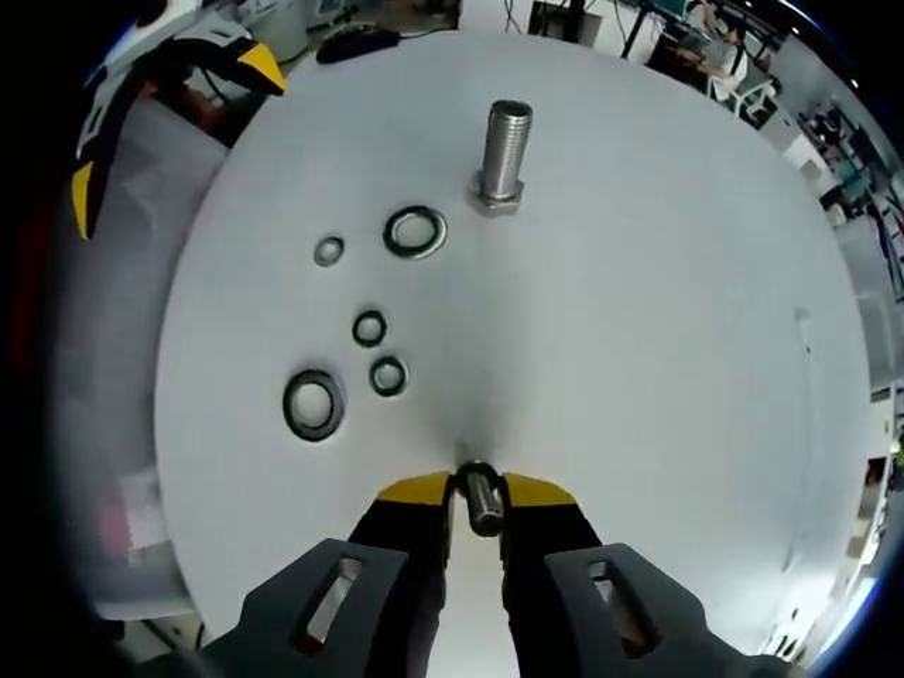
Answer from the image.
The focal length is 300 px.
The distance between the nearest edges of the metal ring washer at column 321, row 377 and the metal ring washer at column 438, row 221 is 70 mm.
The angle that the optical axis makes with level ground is 76°.
